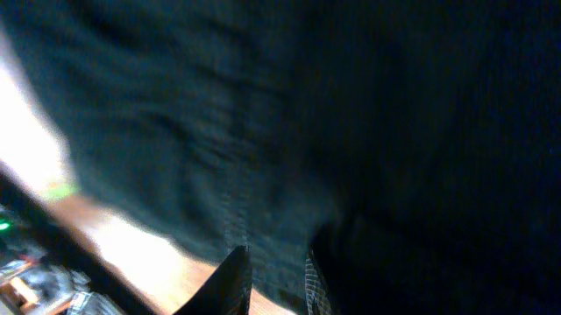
1. Which is the more distant of the spot at column 502, row 151 and the spot at column 290, row 108?
spot at column 290, row 108
2. Along the viewing direction, how far away is the spot at column 490, row 108 (mm)?
86
3. From the camera's point of view, is the spot at column 391, row 248 or the spot at column 540, row 219 farther away?
spot at column 391, row 248
4. Distance of the spot at column 448, row 298 from the lens (mm)?
116
5. Let me know whether the spot at column 430, row 60 is farther from the camera than 200 mm. True or false?
false
6. How far do you reckon the spot at column 502, row 151 is from the spot at column 391, row 248 (mm)?
57
